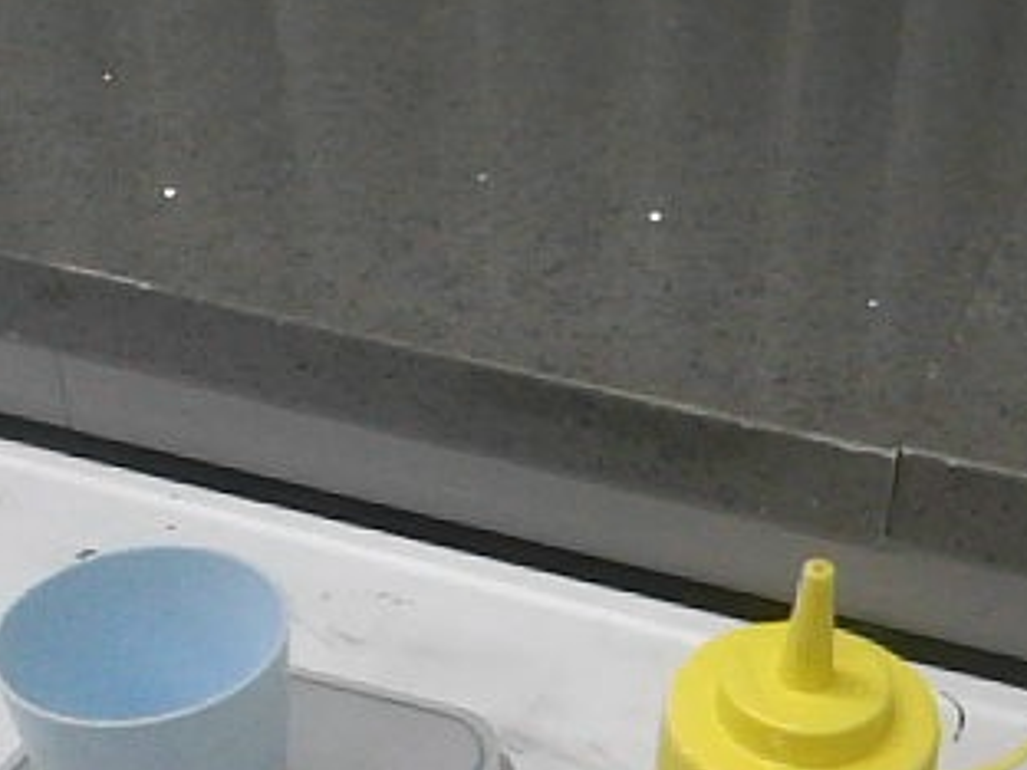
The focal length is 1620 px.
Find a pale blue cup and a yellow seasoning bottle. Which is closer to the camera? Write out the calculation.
Pale blue cup: pixel (143, 656), depth ≈ 45.2 cm
Yellow seasoning bottle: pixel (801, 728), depth ≈ 34.0 cm
Compare the depths: 34.0 < 45.2
Closer to the camera: yellow seasoning bottle
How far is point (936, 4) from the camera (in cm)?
98.3
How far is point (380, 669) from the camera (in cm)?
60.6
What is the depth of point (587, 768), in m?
0.569
